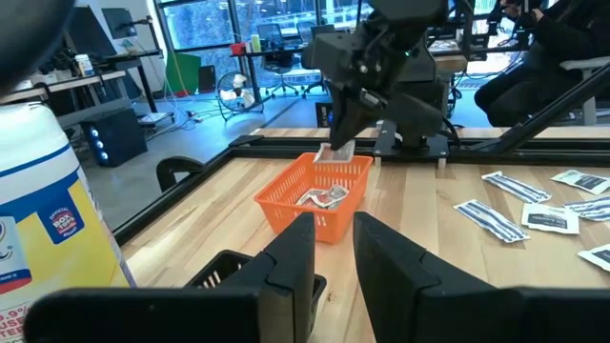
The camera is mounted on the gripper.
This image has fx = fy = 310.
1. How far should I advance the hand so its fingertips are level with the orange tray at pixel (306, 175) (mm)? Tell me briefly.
Around 378 millimetres forward.
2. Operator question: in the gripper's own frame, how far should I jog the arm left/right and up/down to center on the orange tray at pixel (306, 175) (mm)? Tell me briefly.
Move the gripper 13 millimetres left and 119 millimetres down.
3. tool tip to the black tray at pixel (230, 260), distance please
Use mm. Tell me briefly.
Around 218 millimetres to the black tray at pixel (230, 260).
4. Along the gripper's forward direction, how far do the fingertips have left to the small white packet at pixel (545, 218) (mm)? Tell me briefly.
238 millimetres along the approach axis.
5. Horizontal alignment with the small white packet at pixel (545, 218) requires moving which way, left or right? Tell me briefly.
right
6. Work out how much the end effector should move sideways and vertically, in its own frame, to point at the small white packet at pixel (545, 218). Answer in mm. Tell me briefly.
The gripper should go 282 millimetres right and 123 millimetres down.
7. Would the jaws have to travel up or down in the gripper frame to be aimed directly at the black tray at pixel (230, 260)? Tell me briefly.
The gripper should go down.
